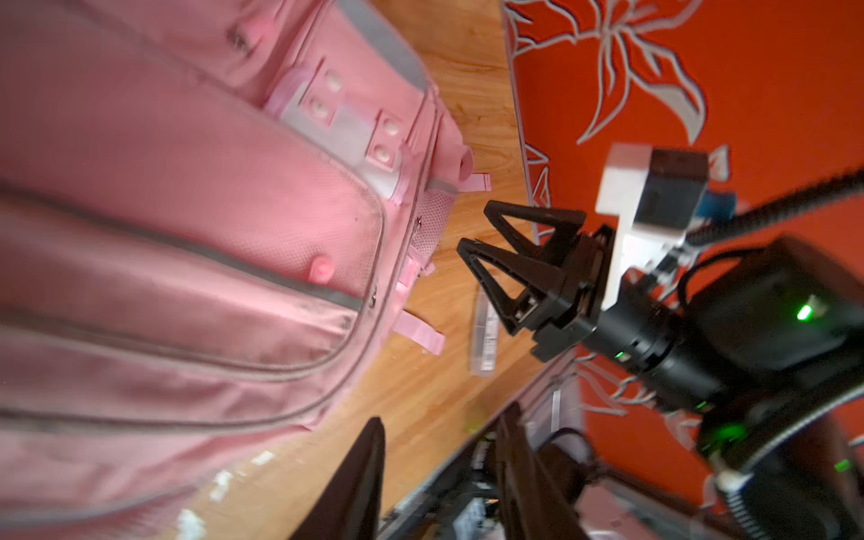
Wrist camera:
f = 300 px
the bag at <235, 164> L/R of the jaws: Left
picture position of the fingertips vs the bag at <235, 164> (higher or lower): Lower
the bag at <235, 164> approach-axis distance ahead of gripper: 0.133 m
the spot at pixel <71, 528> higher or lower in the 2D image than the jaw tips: Lower
